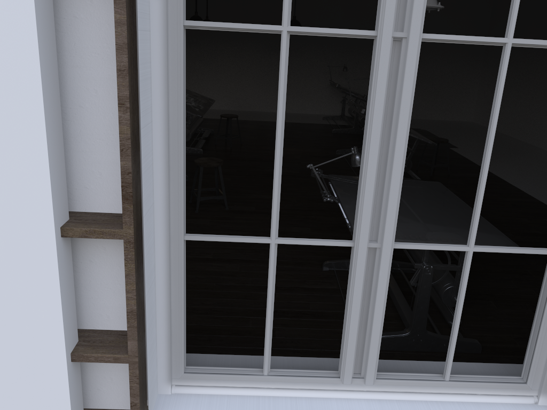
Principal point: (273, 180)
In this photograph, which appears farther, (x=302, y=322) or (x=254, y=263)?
(x=254, y=263)

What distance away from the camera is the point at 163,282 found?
152 centimetres

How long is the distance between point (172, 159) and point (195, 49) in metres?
11.2

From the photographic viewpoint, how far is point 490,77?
38.5 feet

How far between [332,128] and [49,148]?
31.1 feet

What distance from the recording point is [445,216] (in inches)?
119

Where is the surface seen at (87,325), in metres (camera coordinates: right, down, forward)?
(-0.63, 0.49, 1.59)

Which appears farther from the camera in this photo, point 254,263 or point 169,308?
point 254,263

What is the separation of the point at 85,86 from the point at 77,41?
123 mm

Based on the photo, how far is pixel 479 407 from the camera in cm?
165

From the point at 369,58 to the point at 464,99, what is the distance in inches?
109

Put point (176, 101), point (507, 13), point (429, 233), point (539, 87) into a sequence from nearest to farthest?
1. point (176, 101)
2. point (429, 233)
3. point (539, 87)
4. point (507, 13)

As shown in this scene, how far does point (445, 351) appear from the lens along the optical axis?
115 inches

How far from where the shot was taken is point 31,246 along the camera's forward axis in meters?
1.33

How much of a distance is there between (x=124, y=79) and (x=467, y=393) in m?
1.55

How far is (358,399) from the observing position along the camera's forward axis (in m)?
1.66

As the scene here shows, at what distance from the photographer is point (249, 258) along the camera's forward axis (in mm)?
4038

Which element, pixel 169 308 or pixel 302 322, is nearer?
pixel 169 308

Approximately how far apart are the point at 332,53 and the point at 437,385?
11166 mm

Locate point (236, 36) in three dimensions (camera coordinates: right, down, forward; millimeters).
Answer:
(-934, -3631, 11900)

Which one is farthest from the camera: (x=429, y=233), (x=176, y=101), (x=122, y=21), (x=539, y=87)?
(x=539, y=87)

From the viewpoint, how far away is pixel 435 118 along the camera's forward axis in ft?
41.3

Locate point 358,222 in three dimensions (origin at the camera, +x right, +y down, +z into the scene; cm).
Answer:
(27, 13, 149)
